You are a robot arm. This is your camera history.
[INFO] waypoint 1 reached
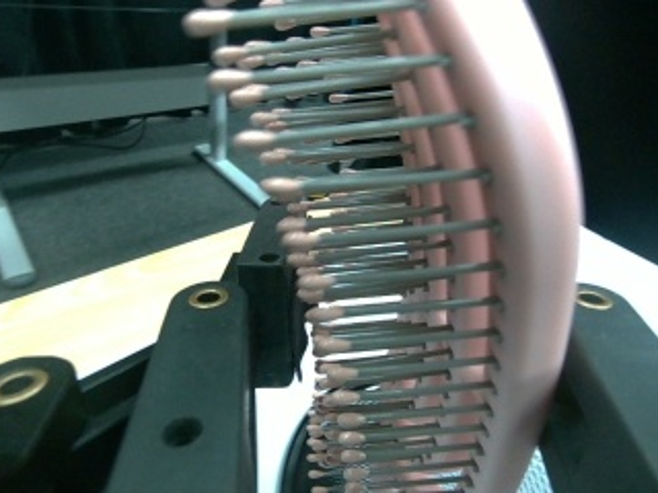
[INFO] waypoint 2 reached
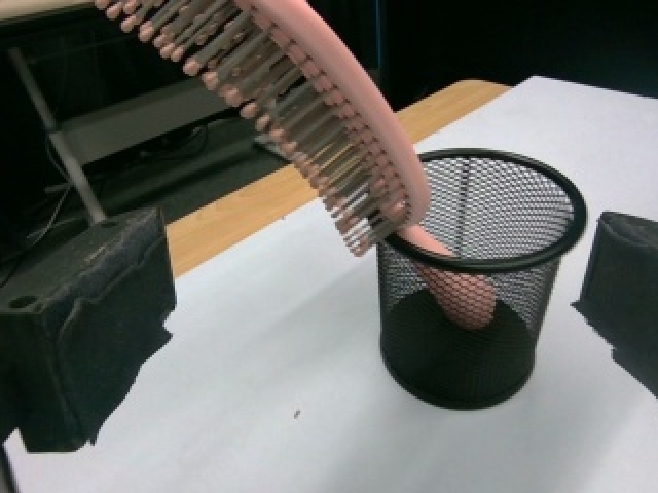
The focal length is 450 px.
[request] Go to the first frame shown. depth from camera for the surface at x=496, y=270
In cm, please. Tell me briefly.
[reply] I'd say 5.9cm.
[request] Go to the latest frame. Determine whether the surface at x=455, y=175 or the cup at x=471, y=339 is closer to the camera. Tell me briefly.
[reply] It's the cup at x=471, y=339.
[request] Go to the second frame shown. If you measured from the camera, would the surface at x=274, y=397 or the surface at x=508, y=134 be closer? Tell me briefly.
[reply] That's the surface at x=274, y=397.
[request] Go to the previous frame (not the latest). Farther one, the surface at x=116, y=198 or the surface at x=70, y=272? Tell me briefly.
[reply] The surface at x=116, y=198 is more distant.
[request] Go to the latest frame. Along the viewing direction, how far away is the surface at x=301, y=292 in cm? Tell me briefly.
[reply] Depth: 29.5cm.
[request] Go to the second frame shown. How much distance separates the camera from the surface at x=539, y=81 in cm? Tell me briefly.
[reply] Looks like 53.5cm.
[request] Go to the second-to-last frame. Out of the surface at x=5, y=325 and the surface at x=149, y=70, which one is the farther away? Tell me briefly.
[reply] It's the surface at x=149, y=70.
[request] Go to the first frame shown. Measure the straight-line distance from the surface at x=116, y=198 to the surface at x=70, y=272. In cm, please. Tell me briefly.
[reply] approx 38.5cm
